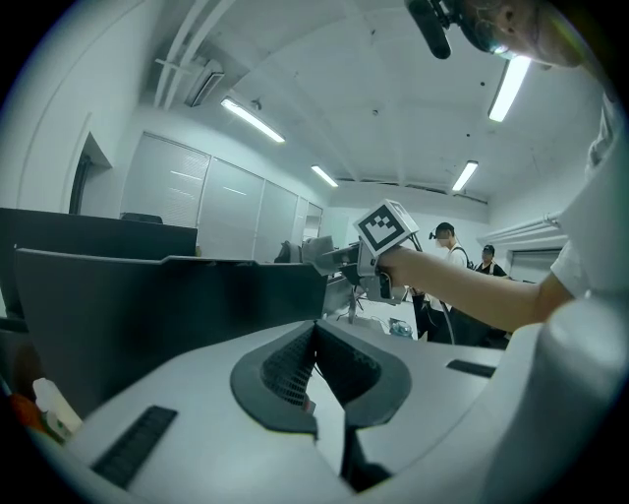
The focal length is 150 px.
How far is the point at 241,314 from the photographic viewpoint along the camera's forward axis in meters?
0.206

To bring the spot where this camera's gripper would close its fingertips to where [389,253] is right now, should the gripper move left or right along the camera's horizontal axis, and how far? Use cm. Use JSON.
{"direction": "right", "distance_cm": 11.5}

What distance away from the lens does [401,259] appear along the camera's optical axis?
212 mm

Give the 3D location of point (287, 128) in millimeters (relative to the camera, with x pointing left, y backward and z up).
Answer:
(541, -2729, 2676)

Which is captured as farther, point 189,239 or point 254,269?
point 189,239

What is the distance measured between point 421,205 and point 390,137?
7.917 ft

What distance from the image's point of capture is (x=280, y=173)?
3255 millimetres

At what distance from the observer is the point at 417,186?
12.748 ft

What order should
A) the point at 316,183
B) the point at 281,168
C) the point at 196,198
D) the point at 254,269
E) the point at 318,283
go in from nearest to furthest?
the point at 254,269, the point at 318,283, the point at 196,198, the point at 281,168, the point at 316,183

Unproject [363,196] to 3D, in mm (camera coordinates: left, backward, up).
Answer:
(-1680, -4613, 1765)

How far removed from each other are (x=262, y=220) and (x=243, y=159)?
4.294ft

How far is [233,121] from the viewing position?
6.665 feet

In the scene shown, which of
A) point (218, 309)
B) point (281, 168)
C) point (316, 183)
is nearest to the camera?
point (218, 309)

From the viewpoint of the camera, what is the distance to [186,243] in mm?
358

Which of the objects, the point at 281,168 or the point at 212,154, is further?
the point at 281,168

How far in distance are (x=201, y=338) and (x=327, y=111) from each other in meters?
3.385

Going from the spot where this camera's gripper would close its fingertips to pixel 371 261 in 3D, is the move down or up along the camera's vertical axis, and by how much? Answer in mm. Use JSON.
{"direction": "up", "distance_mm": 36}

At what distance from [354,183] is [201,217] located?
4555 mm

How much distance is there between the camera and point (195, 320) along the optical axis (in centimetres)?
15.4

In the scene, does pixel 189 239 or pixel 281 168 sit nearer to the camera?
pixel 189 239

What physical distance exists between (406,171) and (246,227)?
14.335 feet

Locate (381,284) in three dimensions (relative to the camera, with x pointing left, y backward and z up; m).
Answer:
(-0.116, -0.232, -0.059)

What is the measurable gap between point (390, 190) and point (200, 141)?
4977 mm

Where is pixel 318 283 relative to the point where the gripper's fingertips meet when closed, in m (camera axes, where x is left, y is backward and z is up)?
(-0.008, -0.241, -0.026)

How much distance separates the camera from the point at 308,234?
4607 mm

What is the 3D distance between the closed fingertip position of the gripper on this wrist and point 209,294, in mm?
153

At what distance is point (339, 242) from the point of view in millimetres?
4798
